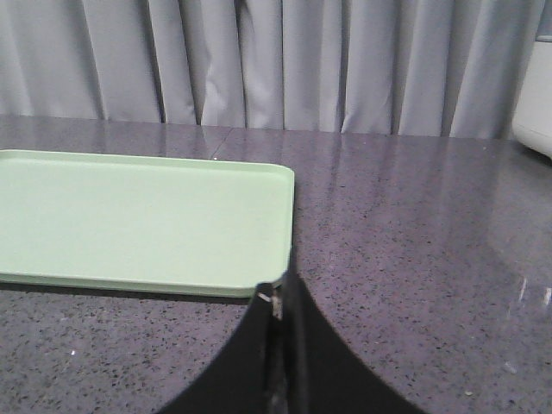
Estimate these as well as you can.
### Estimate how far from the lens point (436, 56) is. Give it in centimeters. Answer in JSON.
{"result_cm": 66.6}

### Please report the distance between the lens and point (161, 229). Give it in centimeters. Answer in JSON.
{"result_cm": 36.3}

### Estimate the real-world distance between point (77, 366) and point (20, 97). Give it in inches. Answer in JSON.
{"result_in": 27.6}

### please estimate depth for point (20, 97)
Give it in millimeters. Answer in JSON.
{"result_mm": 767}

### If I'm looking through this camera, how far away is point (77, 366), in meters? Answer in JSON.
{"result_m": 0.223}

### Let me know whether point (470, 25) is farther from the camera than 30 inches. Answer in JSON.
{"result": false}

